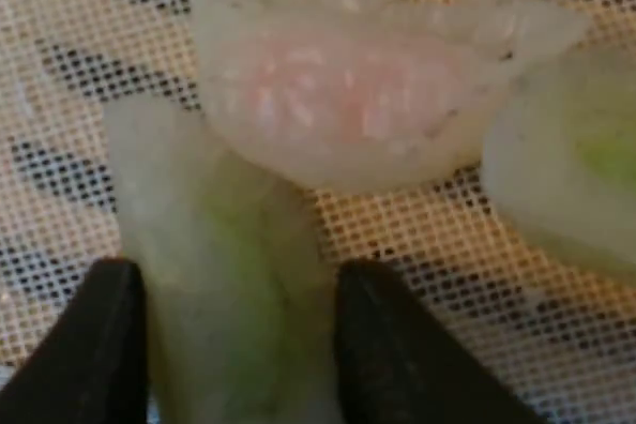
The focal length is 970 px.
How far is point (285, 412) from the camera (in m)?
0.109
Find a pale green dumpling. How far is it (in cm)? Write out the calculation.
Location: (218, 216)
Endpoints: (143, 286), (327, 259)
Span in pixels = √((327 − 143)² + (286 − 259)²) = 186 px
Real span ≈ 2.2 cm
Depth = focal length × real span / span in pixels = 970 × 2.2 / 186 = 11.5 cm
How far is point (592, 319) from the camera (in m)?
0.114
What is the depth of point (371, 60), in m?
0.107
